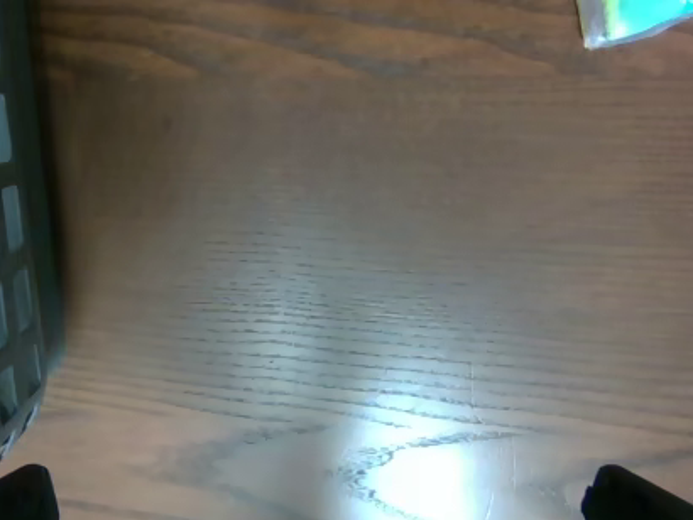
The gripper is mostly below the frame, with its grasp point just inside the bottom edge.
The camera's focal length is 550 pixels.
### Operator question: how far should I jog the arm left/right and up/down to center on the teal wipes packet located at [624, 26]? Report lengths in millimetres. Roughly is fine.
right by 117, up by 77

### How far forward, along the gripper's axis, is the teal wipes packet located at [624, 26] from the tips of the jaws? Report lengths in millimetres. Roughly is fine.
160

